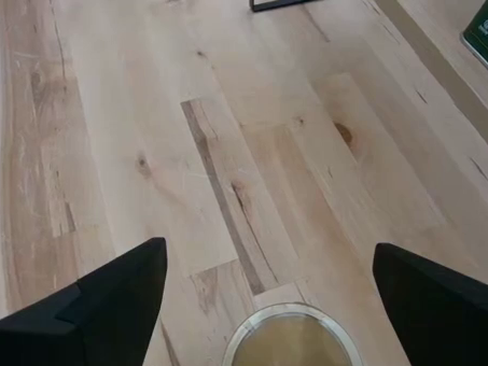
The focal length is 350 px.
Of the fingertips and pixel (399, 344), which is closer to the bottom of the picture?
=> pixel (399, 344)
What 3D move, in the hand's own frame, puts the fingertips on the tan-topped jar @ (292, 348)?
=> 1.2 centimetres right, then 5.6 centimetres down, then 1.9 centimetres forward
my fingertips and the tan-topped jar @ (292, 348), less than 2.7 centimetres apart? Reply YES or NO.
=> NO
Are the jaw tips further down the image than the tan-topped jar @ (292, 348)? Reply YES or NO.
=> NO
